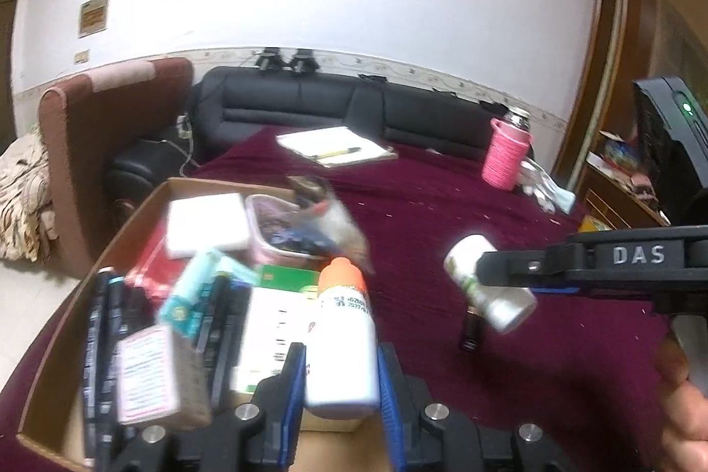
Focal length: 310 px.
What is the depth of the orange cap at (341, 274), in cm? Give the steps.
Real span ≈ 1.8 cm
Edge pixels: (320, 275), (362, 274)
Span in pixels = √((362 - 320)² + (275 - 274)²) = 42 px
Depth = focal length × real span / span in pixels = 310 × 1.8 / 42 = 13.3 cm
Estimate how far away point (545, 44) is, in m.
1.218
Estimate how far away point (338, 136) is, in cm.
64.4
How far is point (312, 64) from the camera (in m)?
1.402
